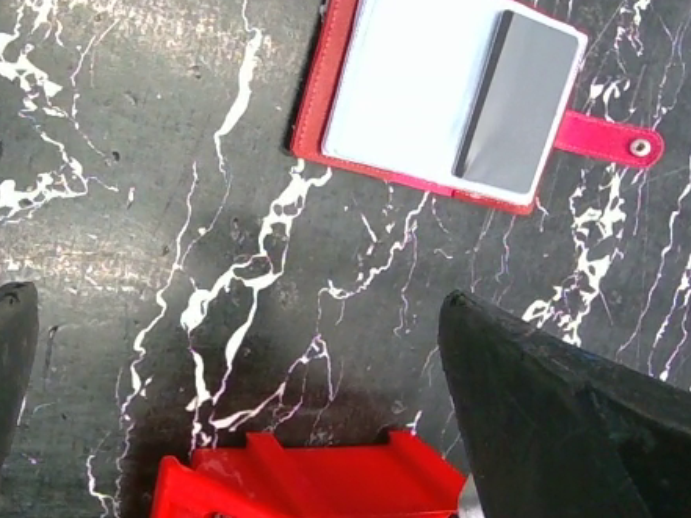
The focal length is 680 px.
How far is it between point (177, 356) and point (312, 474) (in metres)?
0.091

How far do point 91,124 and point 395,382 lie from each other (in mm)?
220

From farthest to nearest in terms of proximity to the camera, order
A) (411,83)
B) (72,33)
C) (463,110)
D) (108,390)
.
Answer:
(463,110)
(411,83)
(108,390)
(72,33)

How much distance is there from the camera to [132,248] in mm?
288

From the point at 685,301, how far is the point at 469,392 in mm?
422

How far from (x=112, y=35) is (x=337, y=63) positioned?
0.332 feet

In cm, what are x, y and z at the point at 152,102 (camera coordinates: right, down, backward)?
(-8.1, -6.6, -27.3)

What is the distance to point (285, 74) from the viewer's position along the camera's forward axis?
0.986 ft

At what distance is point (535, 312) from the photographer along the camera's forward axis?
1.413 ft

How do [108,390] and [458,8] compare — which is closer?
[108,390]

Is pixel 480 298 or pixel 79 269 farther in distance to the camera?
pixel 480 298

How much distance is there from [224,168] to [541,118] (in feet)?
0.575

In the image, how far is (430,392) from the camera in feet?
1.334

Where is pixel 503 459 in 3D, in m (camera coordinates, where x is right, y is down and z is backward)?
(0.026, 0.034, -0.122)

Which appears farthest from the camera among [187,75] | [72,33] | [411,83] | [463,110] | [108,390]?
[463,110]

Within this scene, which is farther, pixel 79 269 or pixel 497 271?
pixel 497 271

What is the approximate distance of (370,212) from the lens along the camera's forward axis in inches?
13.65

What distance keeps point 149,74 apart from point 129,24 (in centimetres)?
2.2

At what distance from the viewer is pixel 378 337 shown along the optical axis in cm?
37.4

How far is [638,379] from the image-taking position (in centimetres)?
10.2

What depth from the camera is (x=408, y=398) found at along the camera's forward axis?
1.309 ft

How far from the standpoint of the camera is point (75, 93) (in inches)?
10.07

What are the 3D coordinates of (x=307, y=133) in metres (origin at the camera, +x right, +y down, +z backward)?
(-0.018, -0.057, -0.308)
